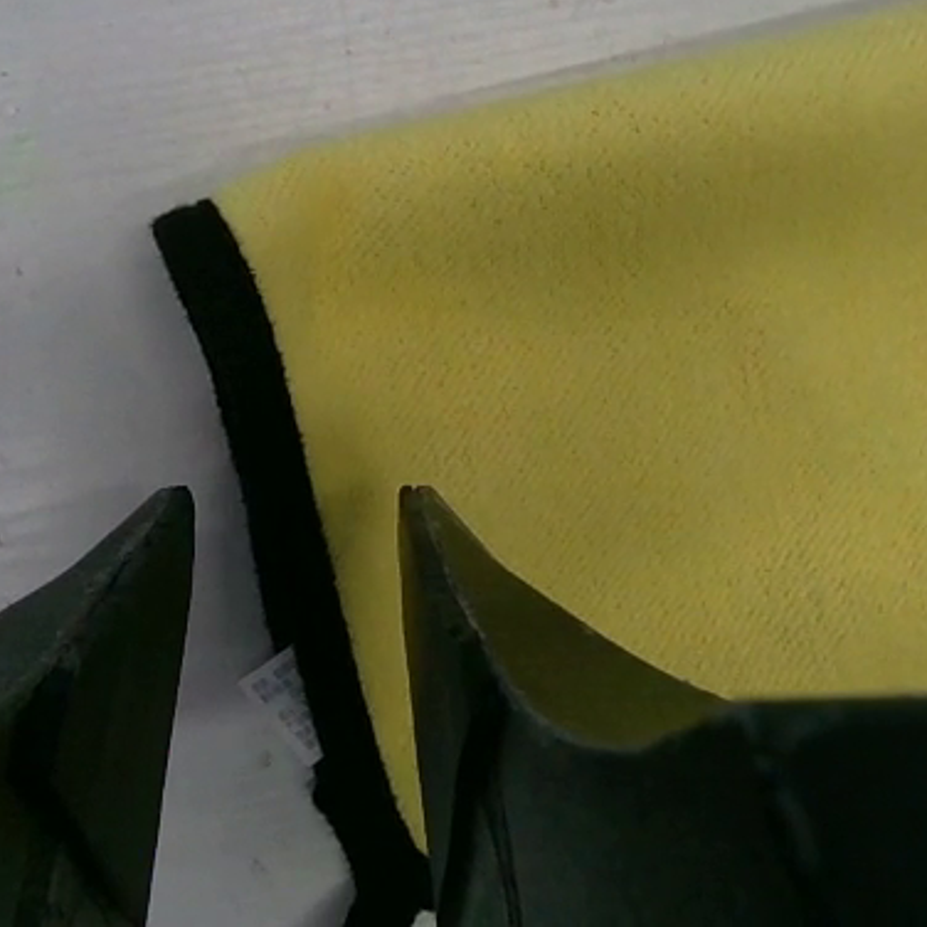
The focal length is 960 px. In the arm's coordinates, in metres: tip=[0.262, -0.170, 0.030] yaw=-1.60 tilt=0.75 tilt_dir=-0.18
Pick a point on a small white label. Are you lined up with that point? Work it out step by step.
Small white label: pixel (272, 686)
Spot straight below the gripper: (288, 477)
Error right in the image ≈ -0.003 m
Error up in the image ≈ -0.040 m
Image right, in the arm's axes = (cos(yaw), sin(yaw)) = (cos(-1.60), sin(-1.60)) = (-0.029, -1.000)
Image up, in the arm's axes = (-sin(yaw), cos(yaw)) = (1.000, -0.029)
Move = error right * image right + error up * image up = -0.003 * (-0.029, -1.000) + (-0.040) * (1.000, -0.029) = (-0.040, 0.004) m
Target = tip + move = (0.262, -0.170) + (-0.040, 0.004) = (0.222, -0.166) m
Length of the move = sqrt((-0.040)^2 + 0.004^2) = 0.040 m
Lined up (within 0.02 m)? 0.040 >= 0.02, so no
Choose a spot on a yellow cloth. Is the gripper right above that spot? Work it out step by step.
Yellow cloth: pixel (743, 334)
Spot straight below the gripper: (288, 477)
Error right in the image ≈ 0.084 m
Error up in the image ≈ 0.023 m
Image right, in the arm's axes = (cos(yaw), sin(yaw)) = (cos(-1.60), sin(-1.60)) = (-0.029, -1.000)
Image up, in the arm's axes = (-sin(yaw), cos(yaw)) = (1.000, -0.029)
Move = error right * image right + error up * image up = 0.084 * (-0.029, -1.000) + 0.023 * (1.000, -0.029) = (0.021, -0.085) m
Target = tip + move = (0.262, -0.170) + (0.021, -0.085) = (0.283, -0.255) m
Length of the move = sqrt(0.021^2 + (-0.085)^2) = 0.088 m
Lined up (within 0.02 m)? 0.088 >= 0.02, so no
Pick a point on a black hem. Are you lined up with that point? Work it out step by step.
Black hem: pixel (213, 274)
Spot straight below the gripper: (288, 477)
Error right in the image ≈ -0.012 m
Error up in the image ≈ 0.035 m
Image right, in the arm's axes = (cos(yaw), sin(yaw)) = (cos(-1.60), sin(-1.60)) = (-0.029, -1.000)
Image up, in the arm's axes = (-sin(yaw), cos(yaw)) = (1.000, -0.029)
Move = error right * image right + error up * image up = -0.012 * (-0.029, -1.000) + 0.035 * (1.000, -0.029) = (0.035, 0.011) m
Target = tip + move = (0.262, -0.170) + (0.035, 0.011) = (0.297, -0.159) m
Length of the move = sqrt(0.035^2 + 0.011^2) = 0.037 m
Lined up (within 0.02 m)? 0.037 >= 0.02, so no
